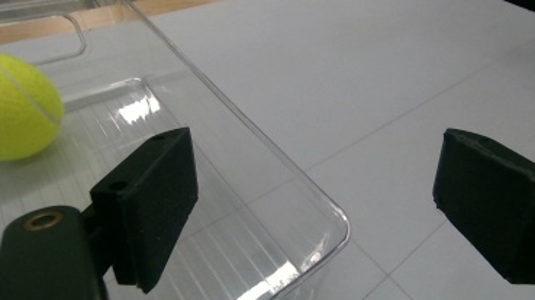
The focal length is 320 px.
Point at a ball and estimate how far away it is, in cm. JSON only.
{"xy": [18, 109], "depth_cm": 18.2}
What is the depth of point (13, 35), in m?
0.364
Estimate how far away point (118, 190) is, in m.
0.072
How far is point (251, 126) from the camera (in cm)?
15.5
